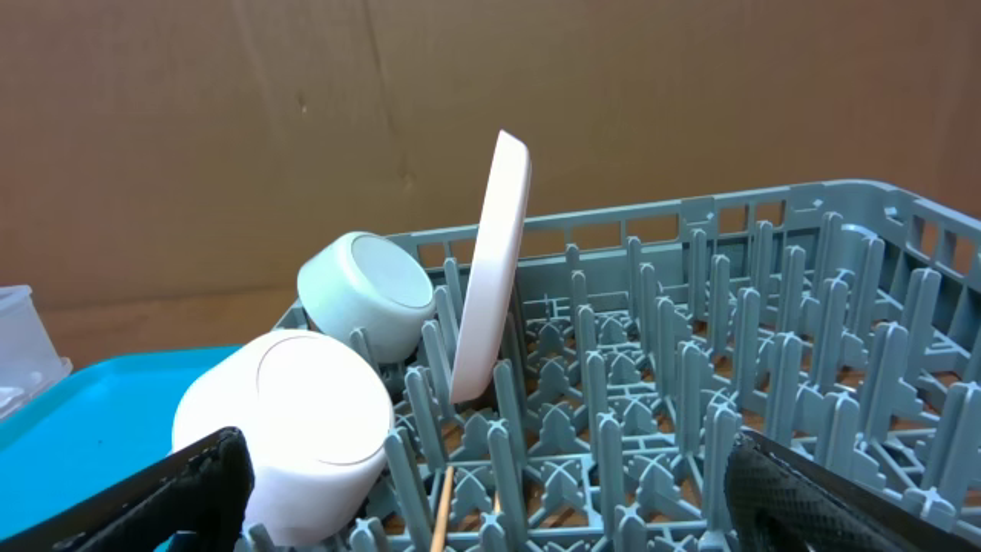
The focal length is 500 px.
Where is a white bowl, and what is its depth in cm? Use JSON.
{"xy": [295, 390], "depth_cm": 26.5}
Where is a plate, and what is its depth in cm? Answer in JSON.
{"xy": [506, 198], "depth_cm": 26.4}
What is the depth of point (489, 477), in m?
0.306
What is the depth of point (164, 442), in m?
0.412
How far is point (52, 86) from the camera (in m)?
0.597
